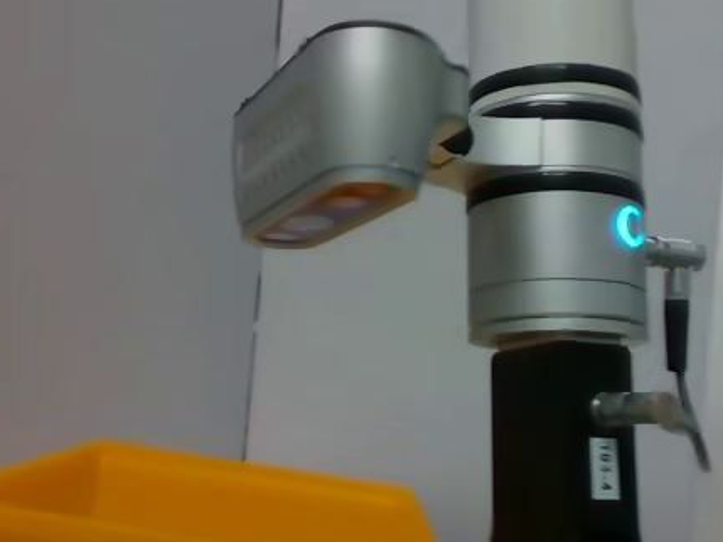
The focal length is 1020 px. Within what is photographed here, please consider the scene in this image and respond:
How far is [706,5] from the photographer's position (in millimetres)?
883

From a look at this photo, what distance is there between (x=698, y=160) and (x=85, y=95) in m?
0.517

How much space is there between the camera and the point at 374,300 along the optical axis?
0.917 meters

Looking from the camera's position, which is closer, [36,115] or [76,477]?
[76,477]

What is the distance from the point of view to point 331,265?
36.23 inches

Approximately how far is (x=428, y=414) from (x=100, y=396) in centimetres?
31.6

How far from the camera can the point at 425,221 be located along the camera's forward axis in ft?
2.989

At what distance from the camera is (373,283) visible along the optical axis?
0.917 meters

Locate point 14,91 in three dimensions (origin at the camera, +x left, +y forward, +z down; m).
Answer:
(0.202, 0.612, -0.105)

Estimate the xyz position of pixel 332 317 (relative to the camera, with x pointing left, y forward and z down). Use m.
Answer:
(0.026, 0.921, 0.042)

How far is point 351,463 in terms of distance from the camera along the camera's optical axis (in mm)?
921

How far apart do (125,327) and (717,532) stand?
225.5 cm

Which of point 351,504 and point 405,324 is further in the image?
point 405,324

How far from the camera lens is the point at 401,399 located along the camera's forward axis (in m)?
0.916

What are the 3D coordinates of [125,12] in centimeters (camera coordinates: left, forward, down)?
(16.0, 71.0, -17.6)

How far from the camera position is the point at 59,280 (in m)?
0.663

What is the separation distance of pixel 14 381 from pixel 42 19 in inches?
8.62

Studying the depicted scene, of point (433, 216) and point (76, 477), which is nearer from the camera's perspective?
point (76, 477)

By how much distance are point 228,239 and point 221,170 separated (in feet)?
0.197

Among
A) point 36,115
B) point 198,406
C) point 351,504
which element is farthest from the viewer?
point 198,406

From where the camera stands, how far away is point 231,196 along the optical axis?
864mm

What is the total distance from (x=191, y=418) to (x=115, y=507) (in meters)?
0.269

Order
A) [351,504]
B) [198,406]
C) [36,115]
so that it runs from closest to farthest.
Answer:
[351,504] → [36,115] → [198,406]
